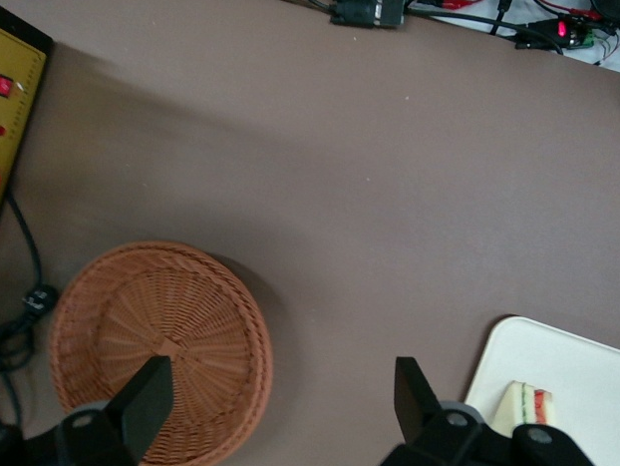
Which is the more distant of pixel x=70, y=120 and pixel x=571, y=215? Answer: Pixel x=70, y=120.
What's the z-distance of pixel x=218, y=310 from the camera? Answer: 50.6 cm.
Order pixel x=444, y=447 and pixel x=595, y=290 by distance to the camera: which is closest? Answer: Pixel x=444, y=447.
